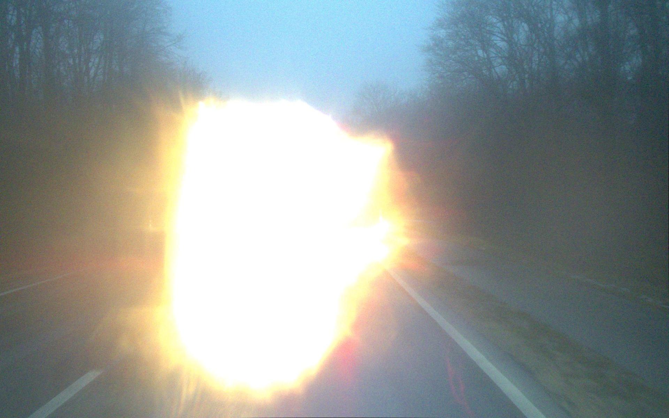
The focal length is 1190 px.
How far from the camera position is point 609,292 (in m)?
20.7

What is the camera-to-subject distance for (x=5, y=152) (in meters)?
43.5

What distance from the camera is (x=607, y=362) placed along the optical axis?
1126 centimetres

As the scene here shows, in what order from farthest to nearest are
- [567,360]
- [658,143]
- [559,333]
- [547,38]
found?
1. [547,38]
2. [658,143]
3. [559,333]
4. [567,360]

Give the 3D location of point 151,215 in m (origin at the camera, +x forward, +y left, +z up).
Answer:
(43.43, 6.56, -0.37)

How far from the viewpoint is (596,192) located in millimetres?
47304

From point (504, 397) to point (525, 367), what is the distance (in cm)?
209

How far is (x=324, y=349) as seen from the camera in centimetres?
2395

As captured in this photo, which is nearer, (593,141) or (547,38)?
(593,141)

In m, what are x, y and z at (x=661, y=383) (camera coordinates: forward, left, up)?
(10.36, -2.86, -1.54)

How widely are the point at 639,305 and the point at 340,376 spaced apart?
7.51 m

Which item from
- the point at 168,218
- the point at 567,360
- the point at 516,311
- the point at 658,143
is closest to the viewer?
the point at 567,360

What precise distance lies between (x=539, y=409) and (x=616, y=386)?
1.78m

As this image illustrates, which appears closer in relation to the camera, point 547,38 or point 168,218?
point 168,218

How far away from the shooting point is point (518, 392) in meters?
9.28

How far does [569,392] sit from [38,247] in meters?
38.2

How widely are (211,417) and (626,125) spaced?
40164 mm

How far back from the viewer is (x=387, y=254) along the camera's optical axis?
946 inches

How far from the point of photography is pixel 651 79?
1399 inches

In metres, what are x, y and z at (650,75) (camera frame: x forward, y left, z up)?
(35.57, -9.49, 3.84)

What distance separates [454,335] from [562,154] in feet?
148

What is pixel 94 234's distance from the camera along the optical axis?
178 ft

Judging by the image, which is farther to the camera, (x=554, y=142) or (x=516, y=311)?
(x=554, y=142)
